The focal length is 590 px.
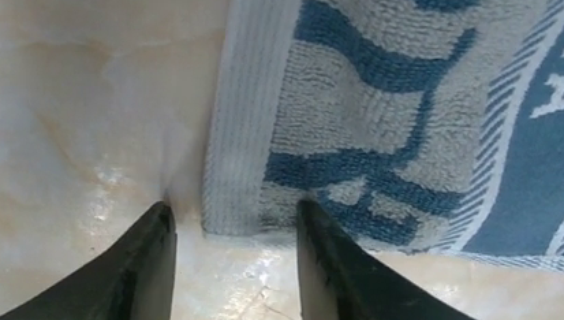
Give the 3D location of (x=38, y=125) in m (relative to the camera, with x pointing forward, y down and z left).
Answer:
(0.132, -0.008, 0.056)

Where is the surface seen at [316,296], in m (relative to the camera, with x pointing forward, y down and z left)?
(0.115, 0.026, -0.006)

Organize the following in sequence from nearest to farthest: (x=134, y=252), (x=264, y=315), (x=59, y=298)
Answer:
(x=59, y=298) < (x=134, y=252) < (x=264, y=315)

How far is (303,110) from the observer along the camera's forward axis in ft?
0.43

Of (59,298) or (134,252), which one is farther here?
(134,252)

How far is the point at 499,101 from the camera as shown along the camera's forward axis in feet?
0.42

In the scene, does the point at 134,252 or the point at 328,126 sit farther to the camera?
the point at 328,126

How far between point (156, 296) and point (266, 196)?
0.04 metres

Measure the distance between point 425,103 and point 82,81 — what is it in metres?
0.07

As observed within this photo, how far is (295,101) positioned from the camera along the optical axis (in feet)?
0.42

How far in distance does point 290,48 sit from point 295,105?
14 mm

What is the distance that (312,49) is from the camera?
0.398 feet

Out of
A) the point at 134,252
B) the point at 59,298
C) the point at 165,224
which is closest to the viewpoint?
the point at 59,298

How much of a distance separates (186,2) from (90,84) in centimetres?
2.9

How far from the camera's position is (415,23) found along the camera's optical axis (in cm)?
11.6

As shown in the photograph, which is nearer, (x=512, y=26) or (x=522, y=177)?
(x=512, y=26)

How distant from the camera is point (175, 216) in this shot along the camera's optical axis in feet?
0.49

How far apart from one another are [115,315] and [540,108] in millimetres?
99

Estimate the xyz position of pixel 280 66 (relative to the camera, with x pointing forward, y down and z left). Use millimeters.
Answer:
(125, -20, 1)

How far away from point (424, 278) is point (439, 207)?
0.103 ft

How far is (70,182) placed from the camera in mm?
143

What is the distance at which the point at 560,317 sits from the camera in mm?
181

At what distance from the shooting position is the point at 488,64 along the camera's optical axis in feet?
0.41
